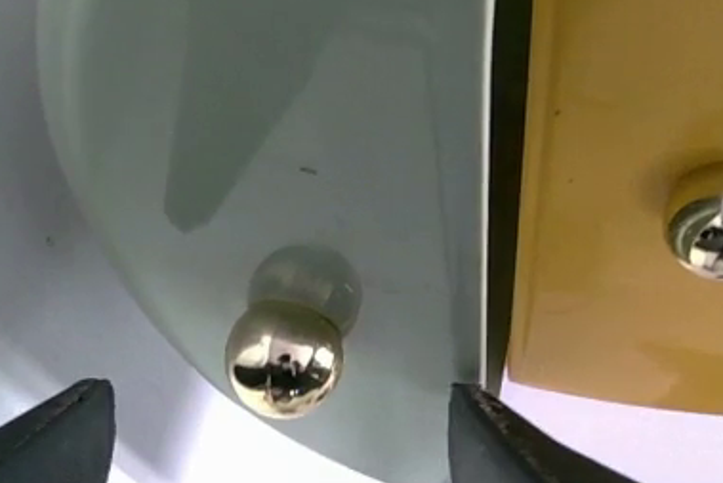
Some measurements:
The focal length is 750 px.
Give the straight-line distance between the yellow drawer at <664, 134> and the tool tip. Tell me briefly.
8.9 centimeters away.
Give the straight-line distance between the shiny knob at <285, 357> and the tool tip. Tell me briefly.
Around 1.6 centimeters, I'd say.
